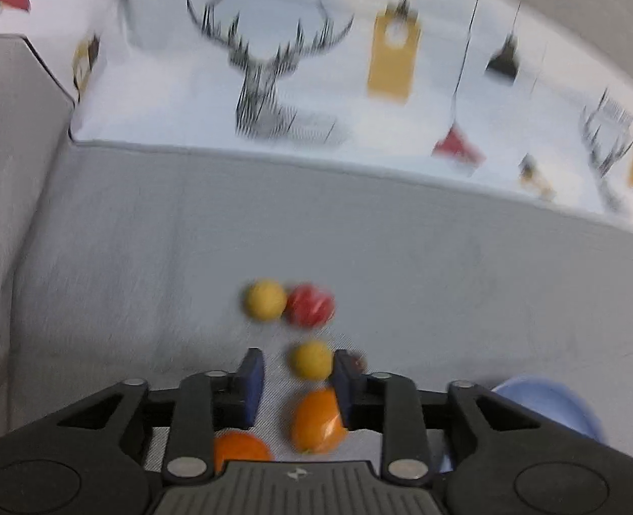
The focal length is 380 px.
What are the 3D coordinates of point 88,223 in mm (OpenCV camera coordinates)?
(-177, -28, 255)

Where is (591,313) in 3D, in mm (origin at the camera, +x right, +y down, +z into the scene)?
(325, 63, 354)

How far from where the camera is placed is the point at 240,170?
332 millimetres

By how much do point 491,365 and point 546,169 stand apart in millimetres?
379

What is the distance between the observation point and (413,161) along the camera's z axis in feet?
1.346

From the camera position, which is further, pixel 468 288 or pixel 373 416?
pixel 468 288

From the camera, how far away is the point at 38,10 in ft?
0.638

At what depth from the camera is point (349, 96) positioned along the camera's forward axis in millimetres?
416

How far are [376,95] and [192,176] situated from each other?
24.6 cm

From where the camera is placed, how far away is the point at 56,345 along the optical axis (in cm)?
20.0

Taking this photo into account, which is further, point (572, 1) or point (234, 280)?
point (572, 1)

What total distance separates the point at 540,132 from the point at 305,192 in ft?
1.373

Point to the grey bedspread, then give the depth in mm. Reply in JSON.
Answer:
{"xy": [412, 258], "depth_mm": 326}

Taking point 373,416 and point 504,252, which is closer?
point 373,416

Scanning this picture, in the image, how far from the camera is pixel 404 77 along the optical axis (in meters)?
0.424

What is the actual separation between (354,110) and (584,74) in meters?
0.411

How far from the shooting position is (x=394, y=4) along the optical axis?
1.228ft

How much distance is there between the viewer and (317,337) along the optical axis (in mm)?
260
